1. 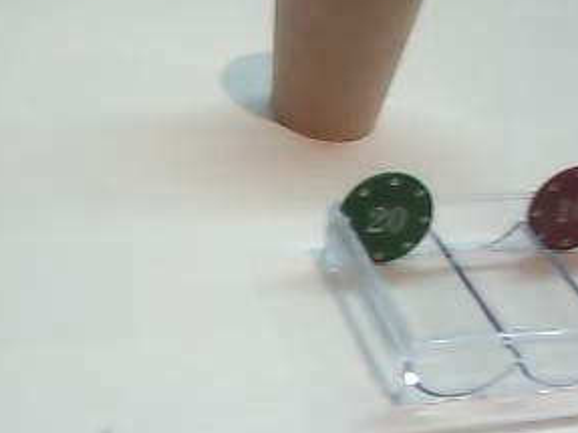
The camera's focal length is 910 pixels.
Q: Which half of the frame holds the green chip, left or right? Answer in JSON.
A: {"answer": "right"}
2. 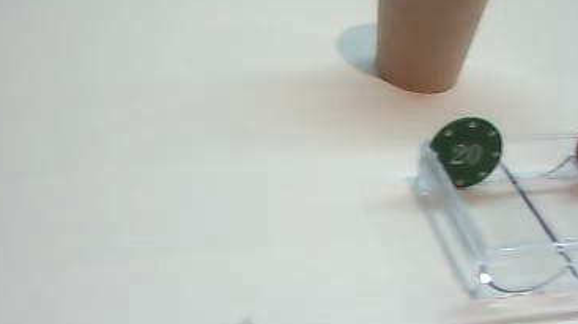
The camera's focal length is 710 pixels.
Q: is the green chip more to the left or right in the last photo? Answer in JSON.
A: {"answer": "right"}
